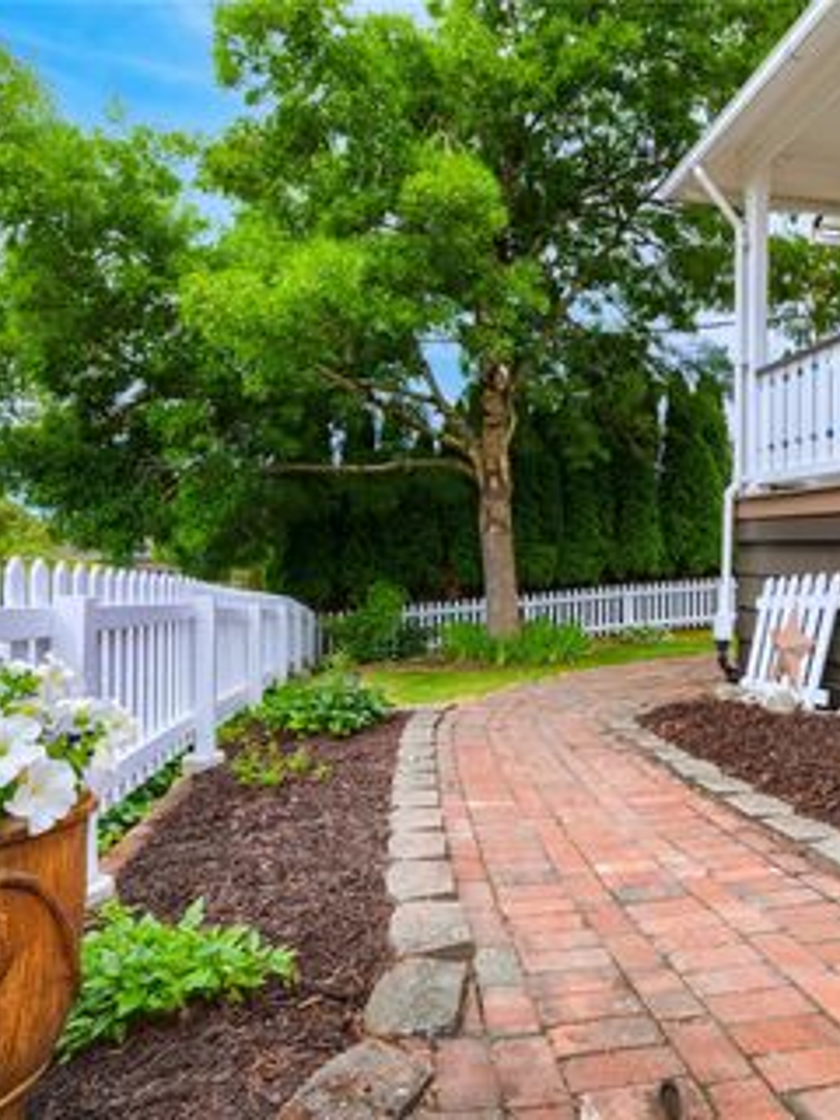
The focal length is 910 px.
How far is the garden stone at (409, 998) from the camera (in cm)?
186.5
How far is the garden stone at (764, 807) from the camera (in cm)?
327.7
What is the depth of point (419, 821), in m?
3.229
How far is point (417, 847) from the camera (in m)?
2.920
